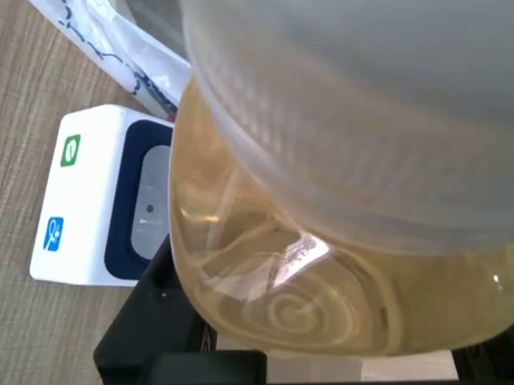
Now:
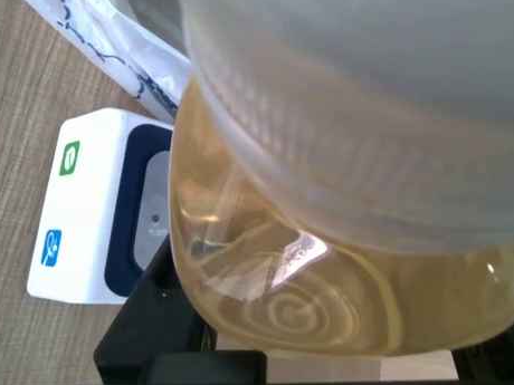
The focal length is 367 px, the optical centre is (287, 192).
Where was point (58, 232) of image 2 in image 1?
[60, 220]
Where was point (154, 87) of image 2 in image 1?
[150, 84]
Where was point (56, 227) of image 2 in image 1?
[58, 214]
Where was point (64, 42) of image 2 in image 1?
[64, 40]
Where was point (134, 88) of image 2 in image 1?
[131, 85]
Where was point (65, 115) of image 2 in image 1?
[64, 109]
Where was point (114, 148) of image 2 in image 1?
[113, 142]
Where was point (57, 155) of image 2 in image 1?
[58, 147]
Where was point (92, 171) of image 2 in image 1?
[92, 163]
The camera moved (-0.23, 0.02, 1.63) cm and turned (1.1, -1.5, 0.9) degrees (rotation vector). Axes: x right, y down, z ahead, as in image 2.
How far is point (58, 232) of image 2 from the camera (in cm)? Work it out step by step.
In image 1: (60, 220)
Lens distortion: small
Corrected for the turn = (60, 220) rotated by (-1.1, 1.5, -0.9) degrees = (73, 230)
Parallax in x = 73 - 58 = 15 px
Pixels from centre = 73 - 287 = -214 px
Depth = (focal length · move right - pixels from centre · move ahead) / parallax = (367 · (-0.23) - (-214) · 1.63) / 15 = (-84.41 - (-348.82)) / 15 = 264.41 / 15 = 17.6 cm
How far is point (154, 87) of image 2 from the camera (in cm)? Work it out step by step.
In image 1: (150, 84)
Lens distortion: small
Corrected for the turn = (150, 84) rotated by (-1.1, 1.5, -0.9) degrees = (160, 95)
Parallax in y = 95 - 87 = 8 px, too small to triangulate
Depth ≈ 21.7 cm
